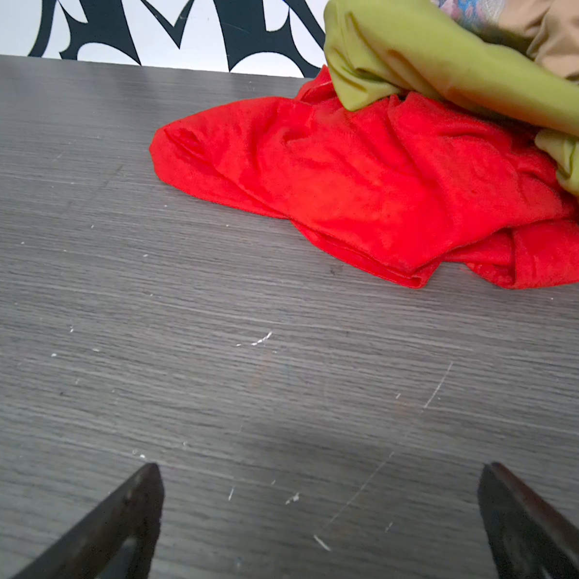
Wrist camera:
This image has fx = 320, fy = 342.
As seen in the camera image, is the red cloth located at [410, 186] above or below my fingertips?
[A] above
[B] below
A

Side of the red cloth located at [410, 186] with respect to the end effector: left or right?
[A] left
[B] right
B

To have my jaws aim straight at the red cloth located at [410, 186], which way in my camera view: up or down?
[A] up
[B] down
A

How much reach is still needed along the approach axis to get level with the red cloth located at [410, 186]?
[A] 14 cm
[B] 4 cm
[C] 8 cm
A

